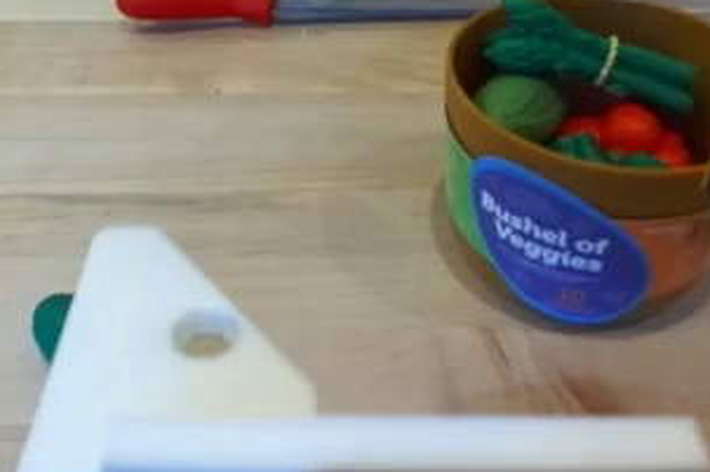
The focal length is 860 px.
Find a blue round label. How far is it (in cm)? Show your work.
Position in the image: (570, 264)
Opposite edges: (470, 196), (636, 307)
Apparent size = √((636 − 470)² + (307 − 196)²) = 200 px
Physical size ≈ 8.2 cm
Distance from the camera = focal length × physical size / apparent size = 860 × 8.2 / 200 = 35.3 cm
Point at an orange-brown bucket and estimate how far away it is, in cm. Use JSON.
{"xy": [650, 205], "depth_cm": 31.4}
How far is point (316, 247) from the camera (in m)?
0.41
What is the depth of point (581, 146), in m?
0.36
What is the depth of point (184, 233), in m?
0.42
